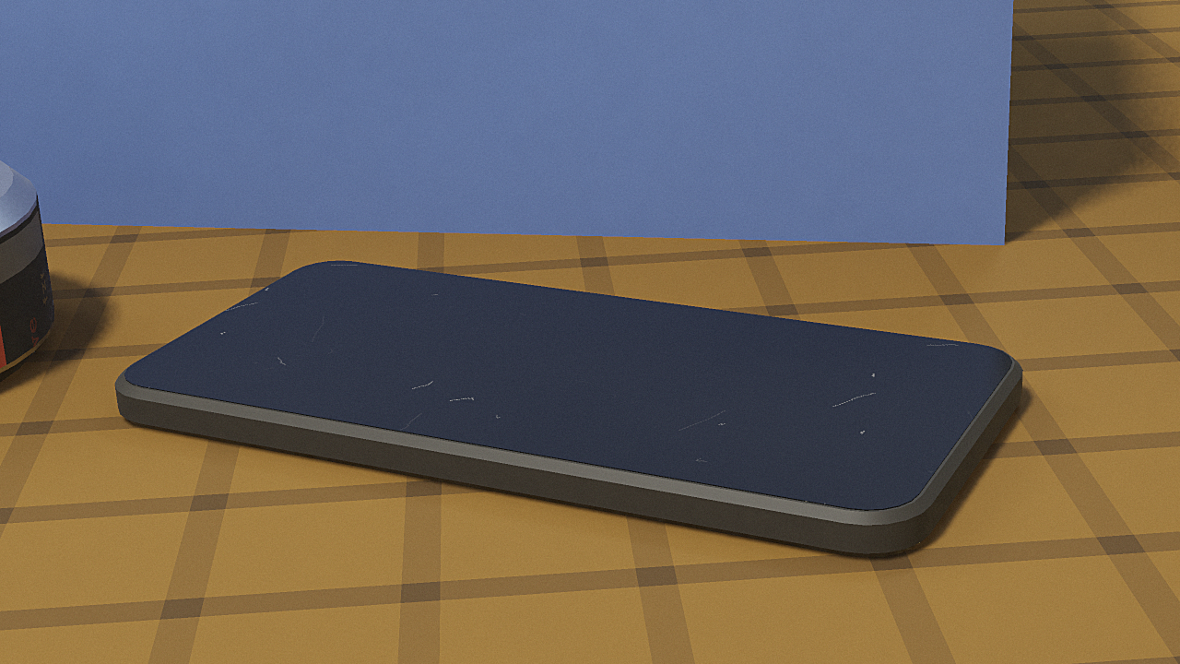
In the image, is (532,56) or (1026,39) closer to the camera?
(532,56)

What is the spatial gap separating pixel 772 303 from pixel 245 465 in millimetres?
122

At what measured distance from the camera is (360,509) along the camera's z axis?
1.108 ft

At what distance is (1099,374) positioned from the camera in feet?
1.239

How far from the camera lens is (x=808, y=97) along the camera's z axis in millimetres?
443

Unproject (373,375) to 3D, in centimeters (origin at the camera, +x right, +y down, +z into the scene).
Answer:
(-4.0, 0.8, 37.0)

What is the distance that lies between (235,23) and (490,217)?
0.243ft

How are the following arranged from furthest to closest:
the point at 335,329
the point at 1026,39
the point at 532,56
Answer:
the point at 1026,39 → the point at 532,56 → the point at 335,329

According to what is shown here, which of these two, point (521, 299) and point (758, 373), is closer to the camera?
point (758, 373)

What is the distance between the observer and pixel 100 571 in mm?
321

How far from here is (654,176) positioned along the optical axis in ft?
1.499

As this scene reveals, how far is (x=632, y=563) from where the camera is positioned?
1.037 ft

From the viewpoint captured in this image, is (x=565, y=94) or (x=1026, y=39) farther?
(x=1026, y=39)

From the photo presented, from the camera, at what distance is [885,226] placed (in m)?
0.451

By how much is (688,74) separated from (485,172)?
0.176 feet

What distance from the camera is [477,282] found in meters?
0.415

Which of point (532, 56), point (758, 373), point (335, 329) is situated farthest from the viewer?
point (532, 56)

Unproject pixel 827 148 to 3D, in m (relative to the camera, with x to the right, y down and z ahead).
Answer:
(0.053, -0.041, 0.447)

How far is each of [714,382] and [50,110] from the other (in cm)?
20.3

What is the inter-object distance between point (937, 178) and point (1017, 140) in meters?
0.087

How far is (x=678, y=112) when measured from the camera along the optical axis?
1.476ft

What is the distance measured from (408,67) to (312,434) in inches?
5.17

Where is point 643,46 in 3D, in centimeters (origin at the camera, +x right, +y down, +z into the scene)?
(1.2, -6.4, 44.6)
